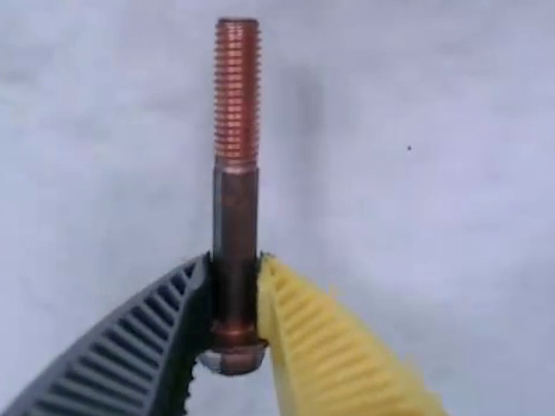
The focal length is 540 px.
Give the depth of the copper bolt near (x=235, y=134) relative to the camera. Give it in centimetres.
11.0 centimetres
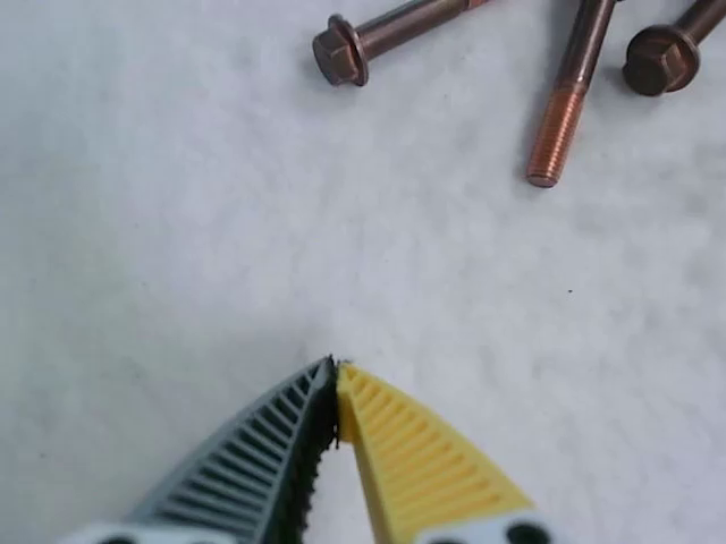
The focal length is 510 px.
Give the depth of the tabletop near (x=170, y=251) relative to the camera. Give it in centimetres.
14.9 centimetres
